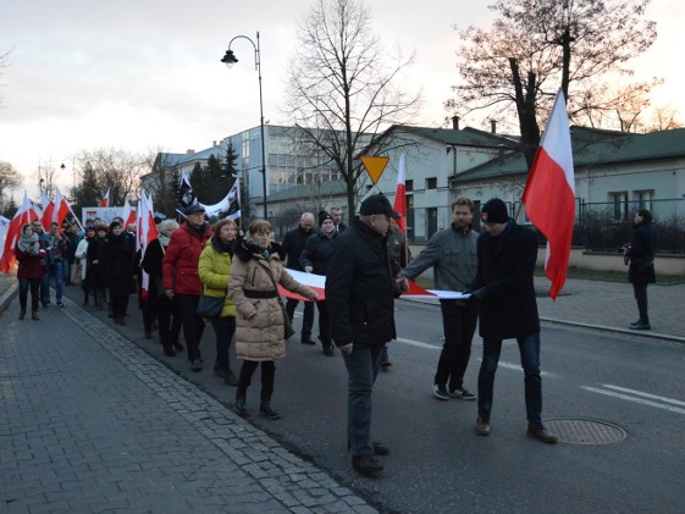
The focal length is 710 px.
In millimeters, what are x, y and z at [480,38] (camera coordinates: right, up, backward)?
(4472, 7087, -23102)

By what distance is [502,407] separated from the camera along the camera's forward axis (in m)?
6.79

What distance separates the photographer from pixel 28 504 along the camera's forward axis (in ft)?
14.4

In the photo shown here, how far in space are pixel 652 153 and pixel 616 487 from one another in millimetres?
33861

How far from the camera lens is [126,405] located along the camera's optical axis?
6.85 metres

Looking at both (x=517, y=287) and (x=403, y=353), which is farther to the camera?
(x=403, y=353)

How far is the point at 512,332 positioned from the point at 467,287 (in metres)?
1.44

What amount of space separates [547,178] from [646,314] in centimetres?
685

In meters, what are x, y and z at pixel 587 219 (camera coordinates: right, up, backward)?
(8.31, 1.28, -24.19)

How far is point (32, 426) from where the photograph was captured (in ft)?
20.1

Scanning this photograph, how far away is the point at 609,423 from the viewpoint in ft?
20.5

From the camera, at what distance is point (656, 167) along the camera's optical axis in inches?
1362

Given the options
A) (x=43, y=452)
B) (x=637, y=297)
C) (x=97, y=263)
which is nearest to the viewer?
(x=43, y=452)

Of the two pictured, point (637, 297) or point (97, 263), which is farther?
point (97, 263)

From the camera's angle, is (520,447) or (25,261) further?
(25,261)

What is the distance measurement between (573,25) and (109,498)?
71.1 ft

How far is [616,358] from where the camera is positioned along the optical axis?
948cm

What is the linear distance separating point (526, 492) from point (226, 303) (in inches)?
164

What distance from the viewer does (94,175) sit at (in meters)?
74.4

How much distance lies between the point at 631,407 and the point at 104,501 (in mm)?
4849

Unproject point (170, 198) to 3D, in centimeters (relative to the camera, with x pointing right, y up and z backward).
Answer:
(-1525, 519, -6266)

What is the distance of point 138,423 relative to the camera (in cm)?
622

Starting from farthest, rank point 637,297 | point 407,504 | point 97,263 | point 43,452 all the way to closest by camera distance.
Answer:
point 97,263 > point 637,297 > point 43,452 > point 407,504
